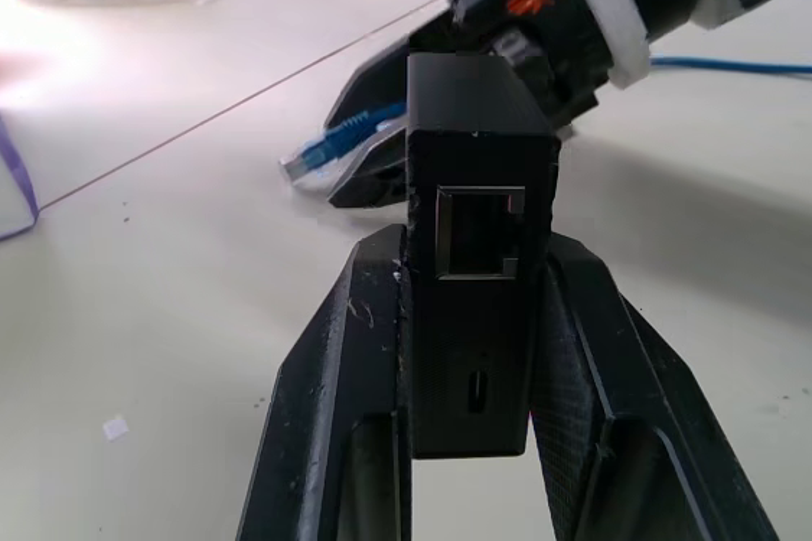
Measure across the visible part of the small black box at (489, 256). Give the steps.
Actual size ~ 1.9 cm
Endpoints: (407, 256), (544, 256)
Size in pixels = 544 - 407 = 137 px
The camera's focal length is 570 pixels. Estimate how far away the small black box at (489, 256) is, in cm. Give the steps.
Distance from the camera = focal length * actual size / size in pixels = 570 * 1.9 / 137 = 7.9 cm
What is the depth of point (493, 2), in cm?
16.0
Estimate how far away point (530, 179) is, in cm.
7.6
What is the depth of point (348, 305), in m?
0.07
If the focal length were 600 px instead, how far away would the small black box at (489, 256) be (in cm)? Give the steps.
Distance from the camera = focal length * actual size / size in pixels = 600 * 1.9 / 137 = 8.3 cm
